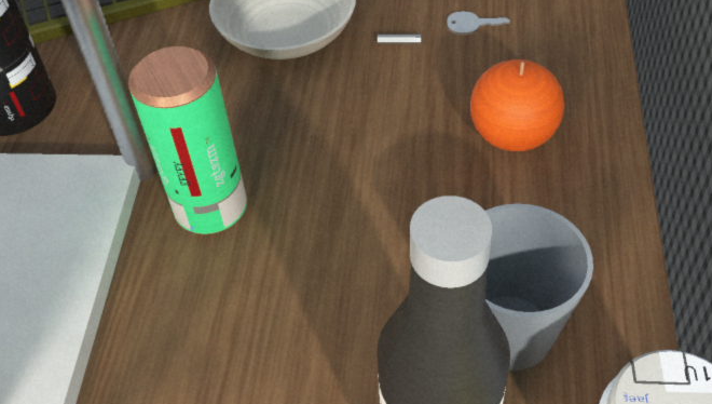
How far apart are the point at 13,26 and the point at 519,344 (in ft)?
1.393

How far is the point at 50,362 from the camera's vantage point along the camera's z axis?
20.79 inches

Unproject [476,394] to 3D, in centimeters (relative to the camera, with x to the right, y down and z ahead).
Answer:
(5.1, 8.2, 36.2)

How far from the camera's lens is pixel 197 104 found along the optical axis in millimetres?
508

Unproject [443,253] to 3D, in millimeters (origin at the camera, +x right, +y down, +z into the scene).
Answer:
(31, 18, 304)

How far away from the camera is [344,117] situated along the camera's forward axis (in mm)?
670

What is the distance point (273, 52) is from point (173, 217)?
15.8 cm

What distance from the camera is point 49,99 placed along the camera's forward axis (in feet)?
2.244

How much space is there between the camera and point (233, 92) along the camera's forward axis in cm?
69.4

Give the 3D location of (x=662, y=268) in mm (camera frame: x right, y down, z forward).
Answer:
(206, 45, 567)

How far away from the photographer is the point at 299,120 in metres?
0.670

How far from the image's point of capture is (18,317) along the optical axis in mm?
550

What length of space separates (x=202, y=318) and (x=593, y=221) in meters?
0.277

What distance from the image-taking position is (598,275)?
56.6 centimetres

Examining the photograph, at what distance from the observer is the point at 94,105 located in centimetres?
69.2
